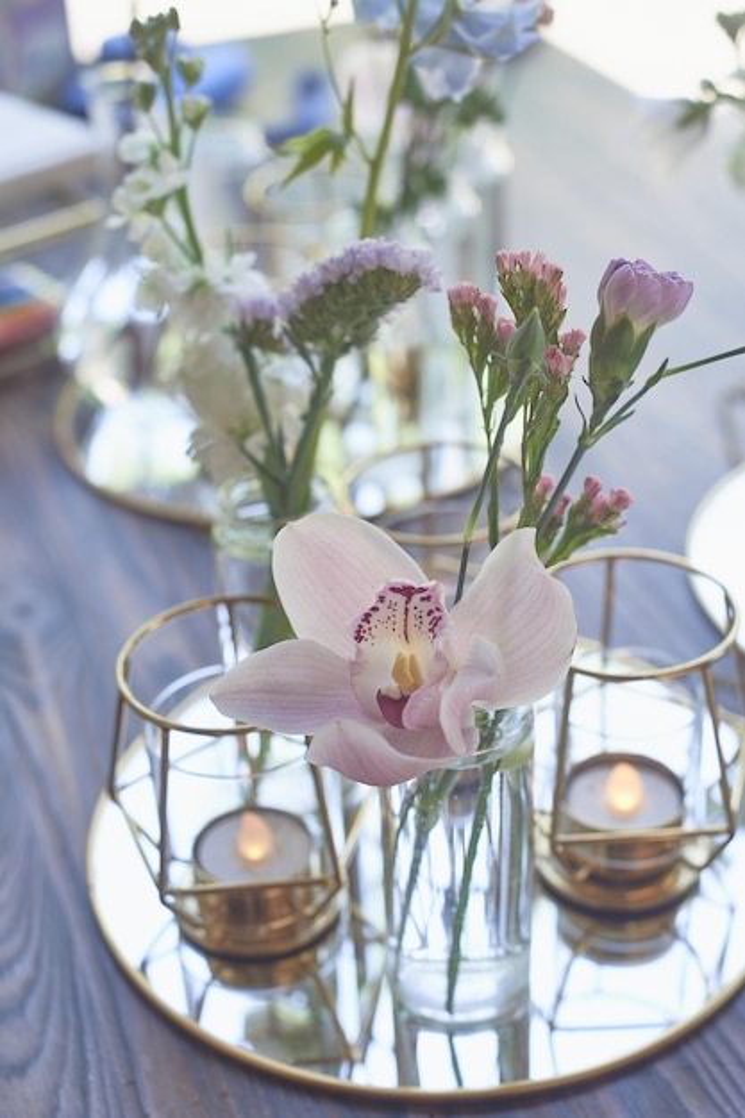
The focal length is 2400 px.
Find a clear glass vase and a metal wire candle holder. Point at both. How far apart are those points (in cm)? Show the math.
Clear glass vase: pixel (465, 883), depth ~ 67.6 cm
Metal wire candle holder: pixel (236, 799), depth ~ 75.2 cm
Offset across the image ~ 7.0 cm
Depth offset = 75.2 - 67.6 = 7.6 cm
Distance = sqrt(offset across the image**2 + depth offset**2) = sqrt(7.0**2 + 7.6**2) = 10.3 cm
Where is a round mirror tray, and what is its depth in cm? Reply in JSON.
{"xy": [134, 452], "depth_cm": 103.9}
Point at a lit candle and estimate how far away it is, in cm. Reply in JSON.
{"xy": [624, 811], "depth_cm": 75.3}
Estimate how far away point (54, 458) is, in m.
1.054
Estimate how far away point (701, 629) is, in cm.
88.4
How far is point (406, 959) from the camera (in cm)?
70.8
